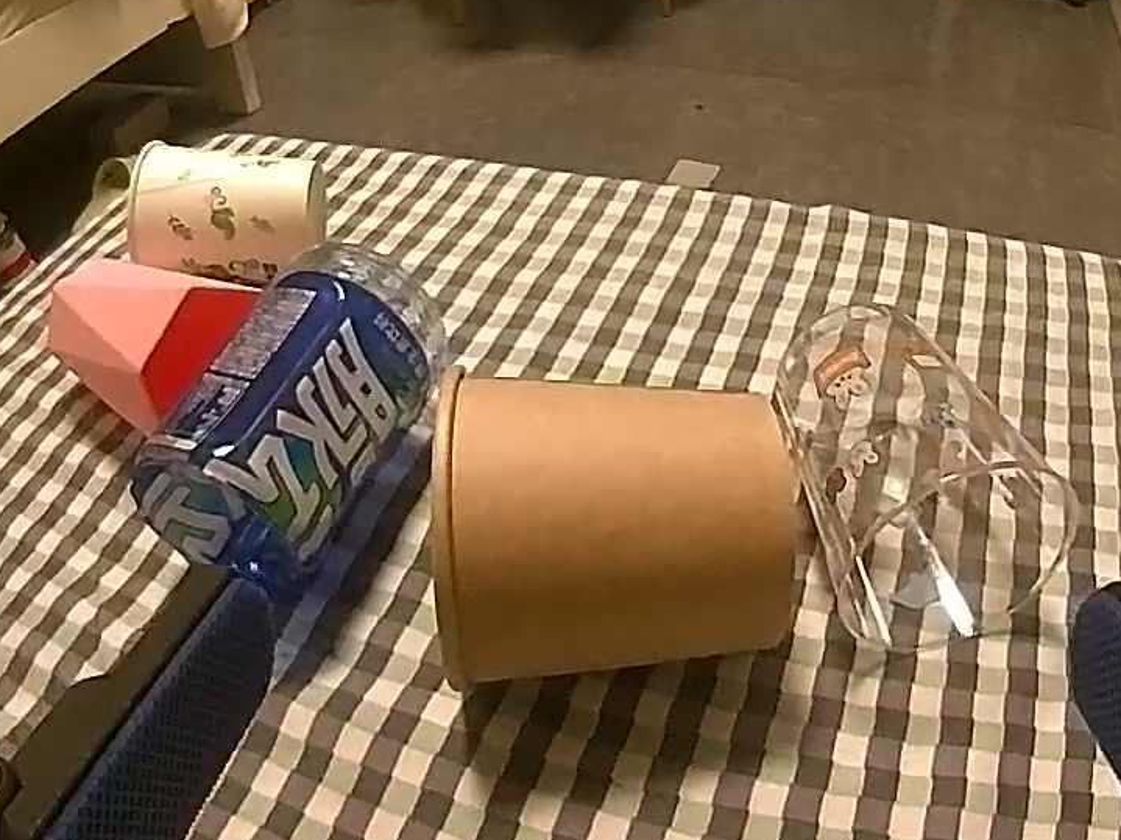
* **the brown paper cup at (602, 524) depth value:** 222 mm
* **the brown paper cup at (602, 524) est. width:** 88 mm
